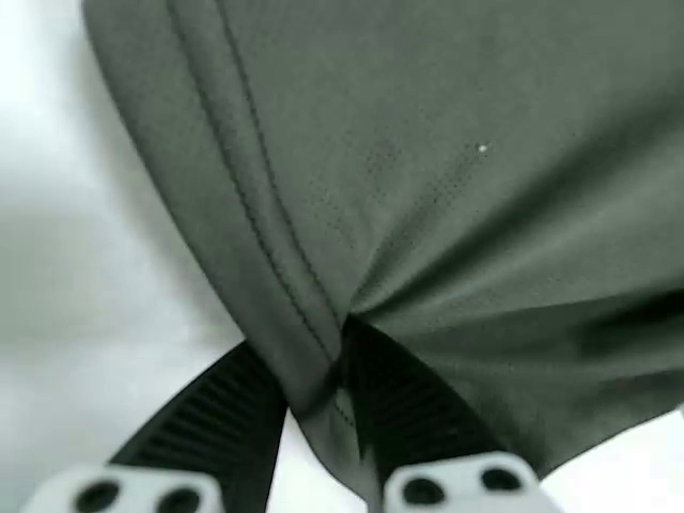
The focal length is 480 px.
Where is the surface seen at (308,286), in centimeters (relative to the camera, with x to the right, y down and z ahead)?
(-0.9, 0.8, 12.4)

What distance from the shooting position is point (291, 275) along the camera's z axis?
12.1 centimetres

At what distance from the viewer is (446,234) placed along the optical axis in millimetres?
129

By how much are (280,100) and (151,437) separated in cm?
7.4

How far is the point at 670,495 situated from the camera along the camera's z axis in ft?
0.654

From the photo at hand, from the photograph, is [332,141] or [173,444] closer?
[173,444]

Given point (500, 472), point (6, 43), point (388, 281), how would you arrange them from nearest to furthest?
point (500, 472) < point (6, 43) < point (388, 281)

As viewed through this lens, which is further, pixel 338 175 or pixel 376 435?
pixel 338 175

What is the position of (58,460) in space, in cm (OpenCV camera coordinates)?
(-8.2, 5.9, 14.0)

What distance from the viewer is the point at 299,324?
125mm

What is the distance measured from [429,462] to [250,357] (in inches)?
1.81

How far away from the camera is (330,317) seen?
0.422 ft

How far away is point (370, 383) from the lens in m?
0.100

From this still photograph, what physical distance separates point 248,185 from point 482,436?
72 millimetres

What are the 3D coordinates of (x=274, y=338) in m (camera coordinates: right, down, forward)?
(-0.017, 0.021, 0.121)

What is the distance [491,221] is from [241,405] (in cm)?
8.0

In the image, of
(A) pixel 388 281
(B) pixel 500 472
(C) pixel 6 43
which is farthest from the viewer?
(A) pixel 388 281

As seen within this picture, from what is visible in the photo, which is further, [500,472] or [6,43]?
[6,43]

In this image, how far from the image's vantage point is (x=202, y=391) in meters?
0.094

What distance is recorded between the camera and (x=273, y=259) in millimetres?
119

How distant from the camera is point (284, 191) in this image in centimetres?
11.5

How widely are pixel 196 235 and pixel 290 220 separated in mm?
22

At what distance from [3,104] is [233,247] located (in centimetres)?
5.7
